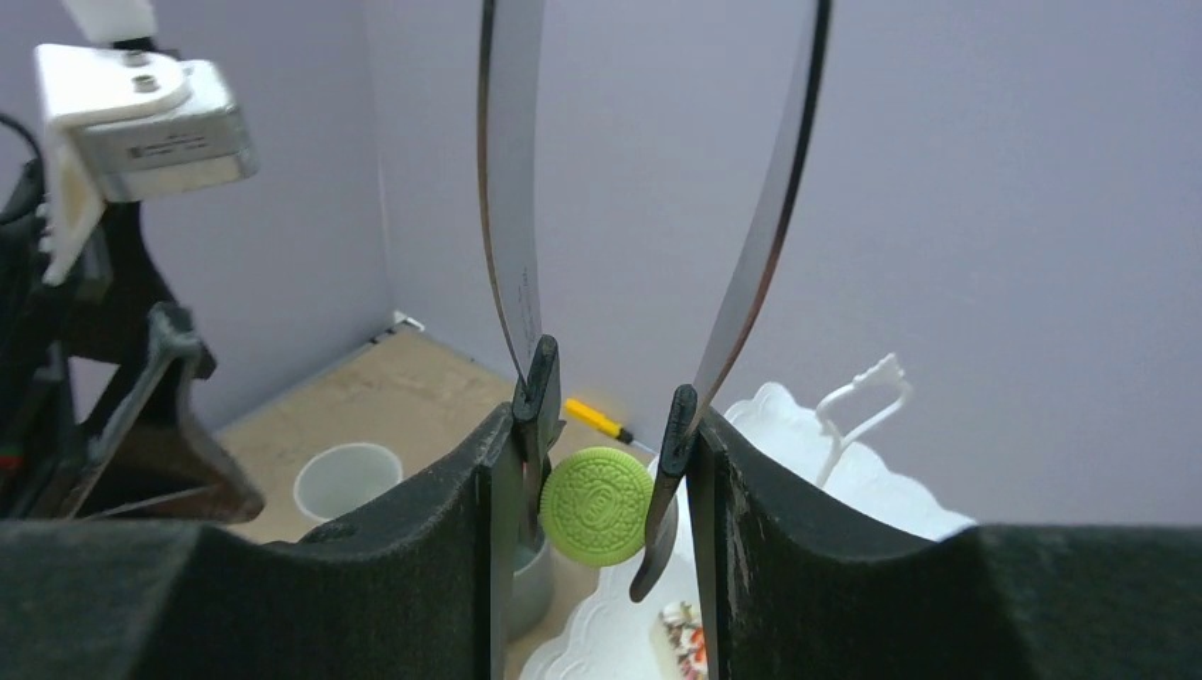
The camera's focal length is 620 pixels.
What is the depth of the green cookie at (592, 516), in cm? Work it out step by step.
Actual span ≈ 2.4 cm
Edge pixels: (584, 563), (604, 447)
Span in the image = √((604 − 584)² + (563 − 447)²) = 118 px
Depth = focal length × actual span / span in the image = 620 × 2.4 / 118 = 12.6 cm
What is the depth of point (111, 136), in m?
0.17
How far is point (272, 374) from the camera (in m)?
0.75
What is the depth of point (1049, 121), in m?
0.41
